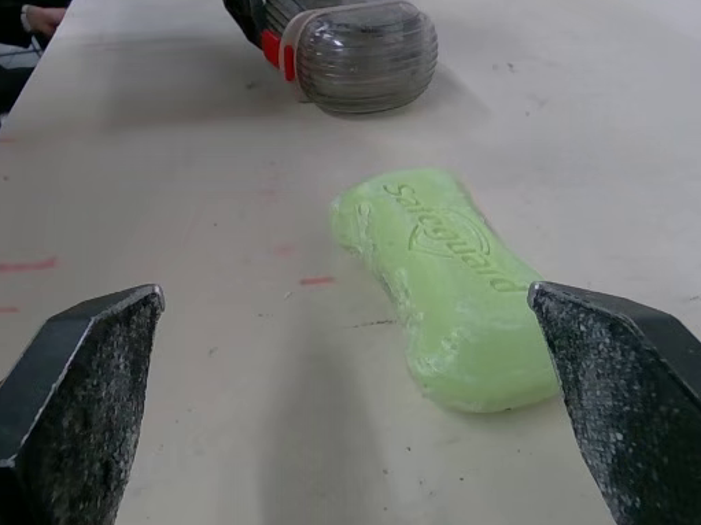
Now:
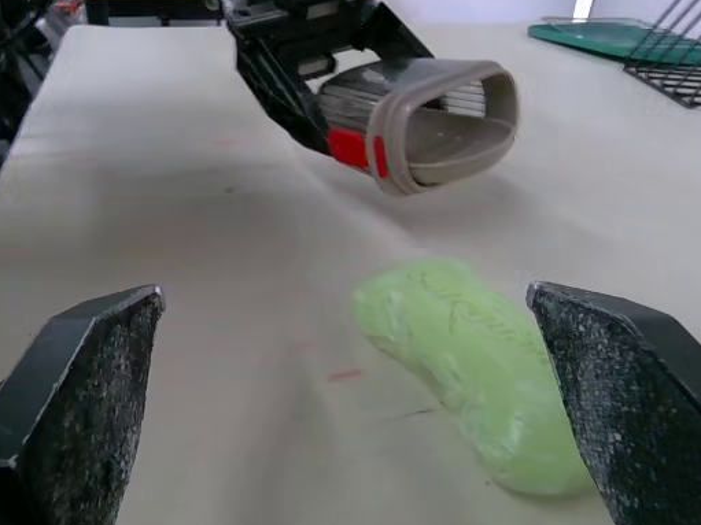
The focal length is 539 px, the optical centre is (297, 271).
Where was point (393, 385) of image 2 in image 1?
[354, 294]
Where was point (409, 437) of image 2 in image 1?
[353, 345]
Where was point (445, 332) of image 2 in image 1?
[403, 248]
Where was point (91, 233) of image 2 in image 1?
[107, 127]
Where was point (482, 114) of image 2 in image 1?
moved
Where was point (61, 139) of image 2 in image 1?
[99, 25]
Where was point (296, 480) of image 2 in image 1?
[237, 372]
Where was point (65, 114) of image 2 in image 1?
out of view
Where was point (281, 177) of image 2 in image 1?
hidden
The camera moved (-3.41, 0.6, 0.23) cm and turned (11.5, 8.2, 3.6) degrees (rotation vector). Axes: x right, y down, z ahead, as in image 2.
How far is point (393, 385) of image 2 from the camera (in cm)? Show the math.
Match in image 1: (354, 294)
Lens distortion: small
Without the rotation = (354, 294) rotated by (-11.5, -8.2, -3.6) degrees = (282, 403)
Disparity in x = 282 - 393 = -111 px
Pixels from centre = 282 - 297 = -15 px
Depth = (focal length · move right - pixels from centre · move ahead) / disparity = (539 · (-3.41) - (-15) · 0.23) / (-111) = (-1837.99 - (-3.45)) / (-111) = -1834.54 / (-111) = 16.5 cm
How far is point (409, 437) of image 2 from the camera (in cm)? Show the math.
Match in image 1: (353, 345)
Lens distortion: small
Without the rotation = (353, 345) rotated by (-11.5, -8.2, -3.6) degrees = (285, 458)
Disparity in x = 285 - 409 = -124 px
Pixels from centre = 285 - 297 = -12 px
Depth = (focal length · move right - pixels from centre · move ahead) / disparity = (539 · (-3.41) - (-12) · 0.23) / (-124) = (-1837.99 - (-2.76)) / (-124) = -1835.23 / (-124) = 14.8 cm
